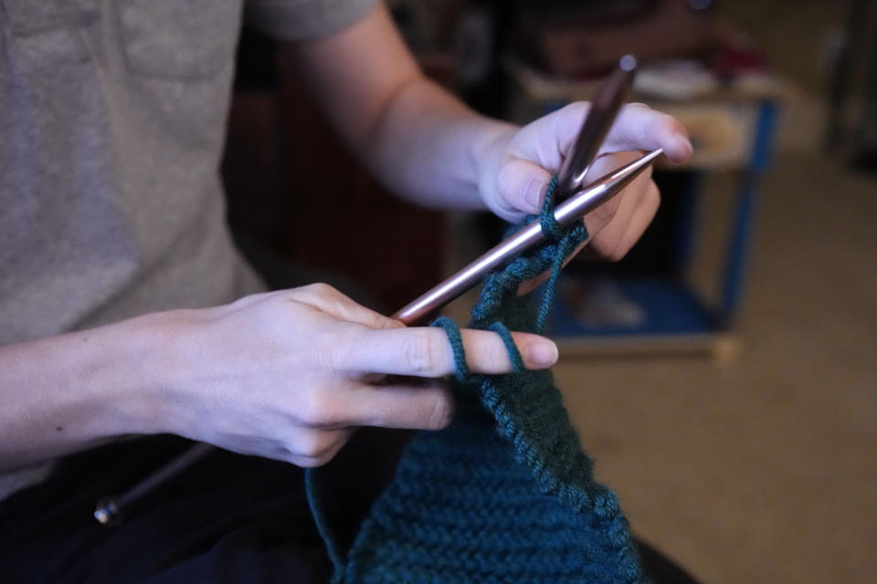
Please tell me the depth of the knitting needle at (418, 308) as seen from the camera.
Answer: 534 millimeters
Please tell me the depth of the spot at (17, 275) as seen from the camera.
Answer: 576 millimeters
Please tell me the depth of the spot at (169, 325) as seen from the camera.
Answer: 526 millimeters
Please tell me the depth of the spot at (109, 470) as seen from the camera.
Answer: 574 millimeters
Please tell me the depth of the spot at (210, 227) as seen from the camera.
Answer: 668 millimeters
